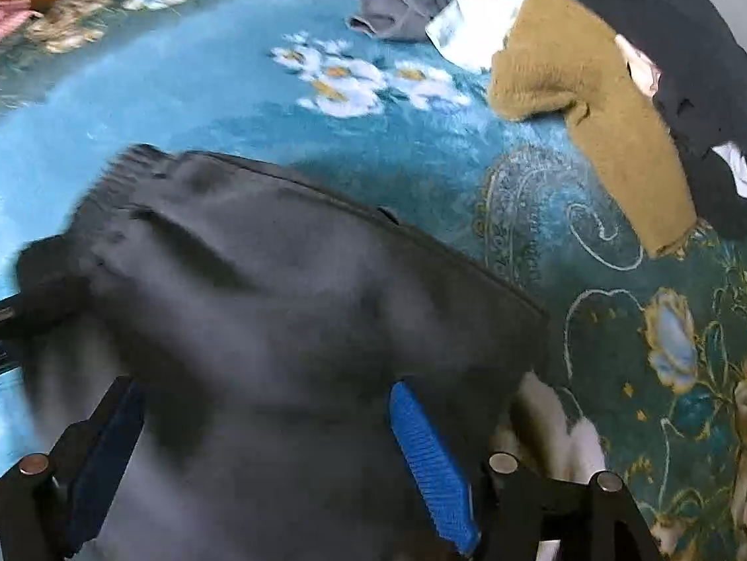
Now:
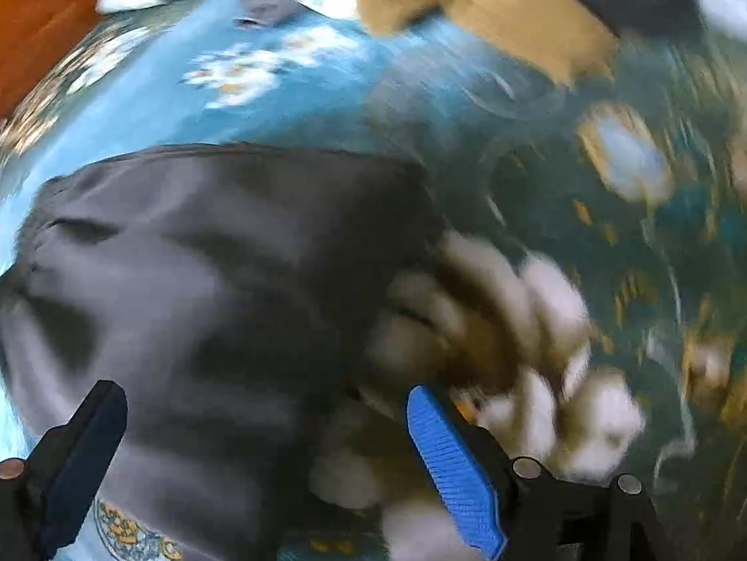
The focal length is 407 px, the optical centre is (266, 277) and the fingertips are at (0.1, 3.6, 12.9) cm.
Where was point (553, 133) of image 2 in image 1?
[626, 295]
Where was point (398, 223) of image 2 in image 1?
[519, 362]
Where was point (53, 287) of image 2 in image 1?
[128, 303]
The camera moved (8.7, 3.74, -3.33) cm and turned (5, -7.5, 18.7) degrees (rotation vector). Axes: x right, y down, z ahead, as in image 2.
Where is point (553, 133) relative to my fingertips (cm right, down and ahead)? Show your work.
Same point in image 1: (626, 295)
Lens distortion: too large to triangulate
Estimated depth ≈ 20.2 cm
Right of the camera ≈ 18.6 cm
Down from the camera ≈ -9.3 cm
From the fingertips = (right, down, depth) - fingertips = (18.6, -9.3, 20.2) - (0.1, 3.6, 12.9) = (18.5, -12.9, 7.3) cm
If I closed now, would that point be between the fingertips? no
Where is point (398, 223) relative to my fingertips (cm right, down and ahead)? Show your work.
Same point in image 1: (519, 362)
Lens distortion: too large to triangulate
Estimated depth ≈ 17.5 cm
Right of the camera ≈ 5.9 cm
Down from the camera ≈ -2.4 cm
From the fingertips = (right, down, depth) - fingertips = (5.9, -2.4, 17.5) - (0.1, 3.6, 12.9) = (5.8, -6.0, 4.6) cm
If I closed now, would that point be between the fingertips? no
